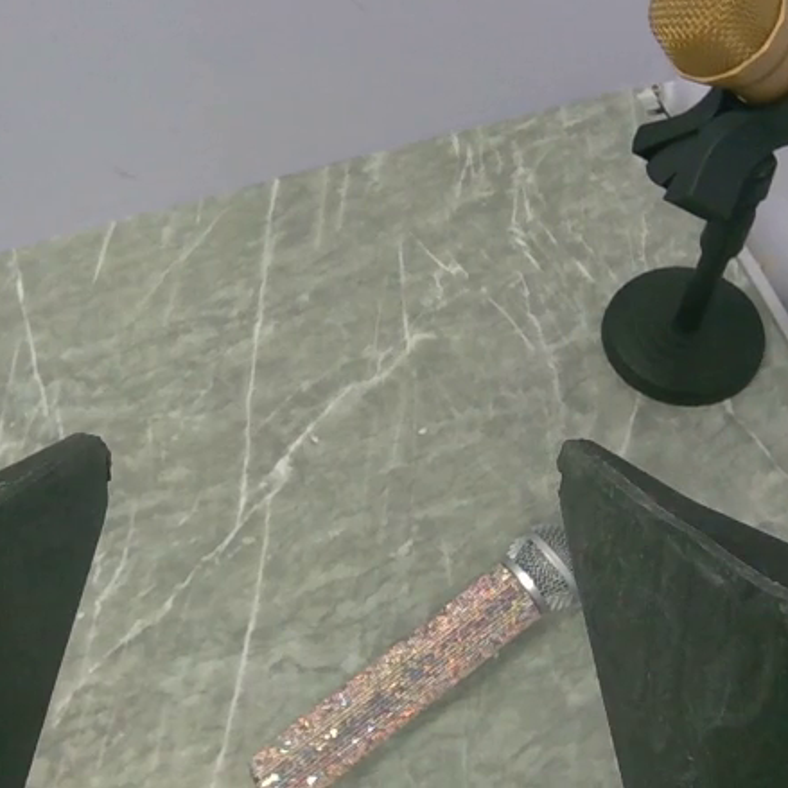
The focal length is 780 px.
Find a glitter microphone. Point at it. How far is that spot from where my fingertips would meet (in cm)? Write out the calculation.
Where the fingertips would meet: at (326, 453), depth ≈ 14.9 cm
Glitter microphone: at (525, 591), depth ≈ 45.0 cm
Forward = object depth - fingertip depth = 45.0 - 14.9 = 30.1 cm
Right of the fingertips ≈ 10.3 cm
Down from the fingertips ≈ 11.8 cm
Total distance = sqrt(forward^2 + right^2 + down^2) = sqrt(30.1^2 + 10.3^2 + 11.8^2) = 33.9 cm
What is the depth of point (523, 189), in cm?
65.0
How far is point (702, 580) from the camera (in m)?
0.085
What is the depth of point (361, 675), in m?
0.453
